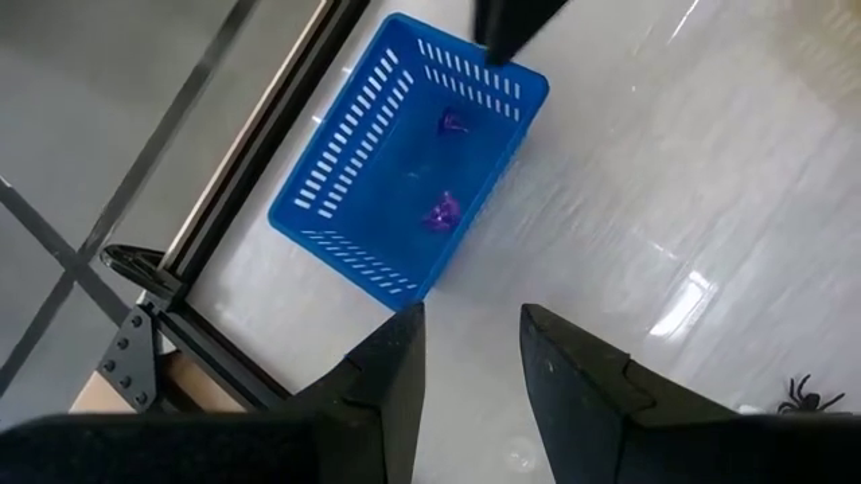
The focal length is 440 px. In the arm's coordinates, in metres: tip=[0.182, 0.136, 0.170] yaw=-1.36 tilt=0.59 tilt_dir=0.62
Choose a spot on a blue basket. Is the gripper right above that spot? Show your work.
Blue basket: at (381, 163)
Where the gripper would land: (524, 326)
Error right in the picture ≈ -0.095 m
Error up in the picture ≈ 0.116 m
Picture right, in the arm's axes = (cos(yaw), sin(yaw)) = (cos(-1.36), sin(-1.36)) = (0.209, -0.978)
Picture up, in the arm's axes = (-sin(yaw), cos(yaw)) = (0.978, 0.209)
Move = error right × picture right + error up × picture up = -0.095 × (0.209, -0.978) + 0.116 × (0.978, 0.209) = (0.094, 0.117) m
Target = tip + move = (0.182, 0.136) + (0.094, 0.117) = (0.276, 0.253) m
Length of the move = √(0.094² + 0.117²) = 0.150 m
Lined up (within 0.02 m)? 0.150 ≥ 0.02, so no
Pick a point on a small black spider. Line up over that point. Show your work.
Small black spider: at (805, 402)
Where the gripper would land: (524, 326)
Error right in the picture ≈ 0.147 m
Error up in the picture ≈ -0.042 m
Picture right, in the arm's axes = (cos(yaw), sin(yaw)) = (cos(-1.36), sin(-1.36)) = (0.209, -0.978)
Picture up, in the arm's axes = (-sin(yaw), cos(yaw)) = (0.978, 0.209)
Move = error right × picture right + error up × picture up = 0.147 × (0.209, -0.978) + (-0.042) × (0.978, 0.209) = (-0.010, -0.153) m
Target = tip + move = (0.182, 0.136) + (-0.010, -0.153) = (0.172, -0.017) m
Length of the move = √((-0.010)² + (-0.153)²) = 0.153 m
Lined up to begin with (within 0.02 m)? 0.153 ≥ 0.02, so no
